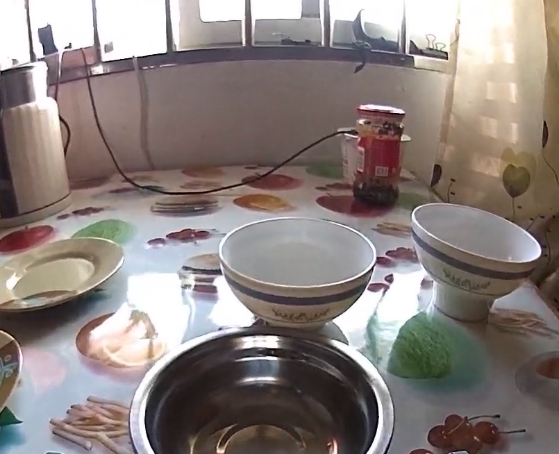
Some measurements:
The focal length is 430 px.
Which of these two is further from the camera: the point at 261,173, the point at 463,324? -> The point at 261,173 is deeper.
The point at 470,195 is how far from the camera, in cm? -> Looks like 66.2 centimeters.
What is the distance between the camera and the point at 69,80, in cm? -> Maybe 72.7 centimeters.
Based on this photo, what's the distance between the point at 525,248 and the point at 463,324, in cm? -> That's roughly 8.7 centimeters.
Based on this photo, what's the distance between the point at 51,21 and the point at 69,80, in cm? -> The distance is about 15.1 centimeters.
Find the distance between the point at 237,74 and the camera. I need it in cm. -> About 74.7 centimeters from the camera.
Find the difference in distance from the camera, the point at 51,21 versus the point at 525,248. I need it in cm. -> 38.6 centimeters, approximately.
